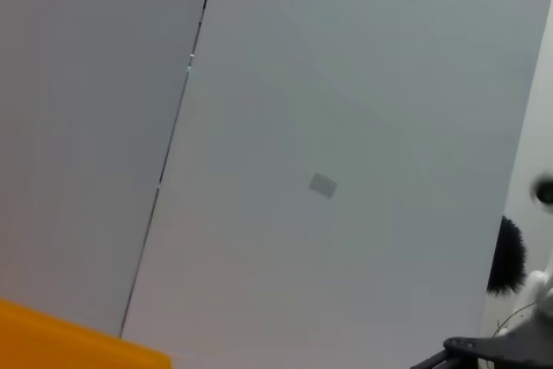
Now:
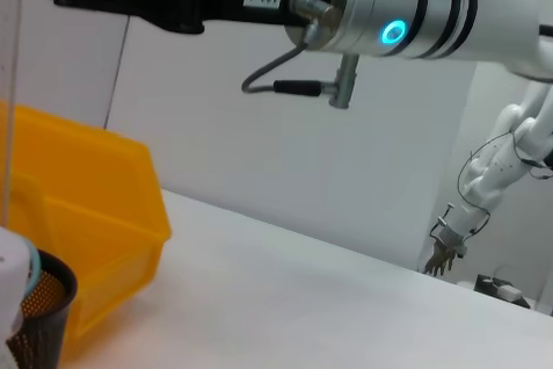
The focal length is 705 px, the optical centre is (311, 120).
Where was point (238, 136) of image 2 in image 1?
[258, 327]
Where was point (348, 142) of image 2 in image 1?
[370, 332]
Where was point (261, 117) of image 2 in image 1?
[281, 307]
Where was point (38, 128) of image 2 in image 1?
[63, 338]
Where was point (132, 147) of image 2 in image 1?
[154, 358]
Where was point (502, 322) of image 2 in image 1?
out of view
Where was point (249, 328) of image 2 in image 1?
out of view
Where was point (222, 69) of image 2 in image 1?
[242, 258]
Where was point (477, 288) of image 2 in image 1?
out of view
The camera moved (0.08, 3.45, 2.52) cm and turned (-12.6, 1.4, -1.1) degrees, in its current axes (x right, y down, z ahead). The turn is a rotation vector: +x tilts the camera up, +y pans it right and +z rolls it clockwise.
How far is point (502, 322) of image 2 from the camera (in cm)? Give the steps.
Same point in image 1: out of view, so can't triangulate
Depth ≈ 70.3 cm
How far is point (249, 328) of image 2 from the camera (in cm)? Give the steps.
Same point in image 1: out of view, so can't triangulate
Depth ≈ 55.1 cm
